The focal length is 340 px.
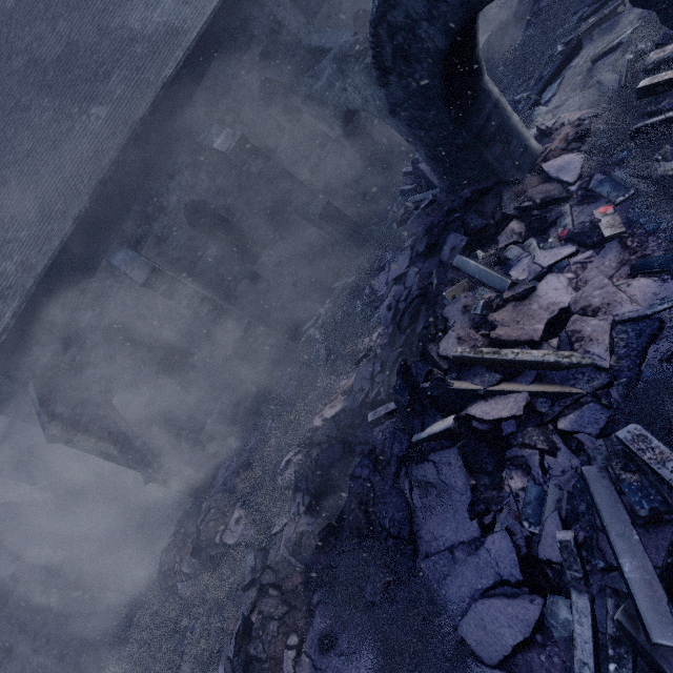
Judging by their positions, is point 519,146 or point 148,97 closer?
point 519,146

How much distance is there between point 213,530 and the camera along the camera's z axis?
8273mm

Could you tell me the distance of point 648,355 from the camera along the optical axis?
3.34 m

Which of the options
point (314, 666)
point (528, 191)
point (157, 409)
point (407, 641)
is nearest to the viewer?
point (407, 641)

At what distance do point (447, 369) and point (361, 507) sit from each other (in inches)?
93.4

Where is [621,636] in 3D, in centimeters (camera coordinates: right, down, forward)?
(218, 229, 257)

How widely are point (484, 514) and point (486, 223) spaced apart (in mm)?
4707

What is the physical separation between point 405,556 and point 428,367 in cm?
243

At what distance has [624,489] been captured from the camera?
2824mm

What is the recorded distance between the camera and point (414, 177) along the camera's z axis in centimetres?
990

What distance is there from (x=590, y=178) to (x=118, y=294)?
11346 mm

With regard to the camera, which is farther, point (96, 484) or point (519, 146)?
point (96, 484)

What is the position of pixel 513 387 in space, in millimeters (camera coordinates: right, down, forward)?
(2135, 615, 4055)

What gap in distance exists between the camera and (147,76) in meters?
9.23

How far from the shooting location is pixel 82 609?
1239cm

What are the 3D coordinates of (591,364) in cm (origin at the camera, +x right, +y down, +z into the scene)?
(274, 30, 362)

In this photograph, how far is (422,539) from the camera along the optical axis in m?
4.19

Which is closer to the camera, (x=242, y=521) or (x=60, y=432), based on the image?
(x=242, y=521)

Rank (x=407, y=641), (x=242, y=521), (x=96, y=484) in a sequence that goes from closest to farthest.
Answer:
1. (x=407, y=641)
2. (x=242, y=521)
3. (x=96, y=484)

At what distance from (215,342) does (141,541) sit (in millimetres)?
9870

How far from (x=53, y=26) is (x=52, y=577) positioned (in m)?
18.1

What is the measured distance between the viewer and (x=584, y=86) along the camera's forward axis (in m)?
6.43

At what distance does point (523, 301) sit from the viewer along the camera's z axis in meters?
4.73
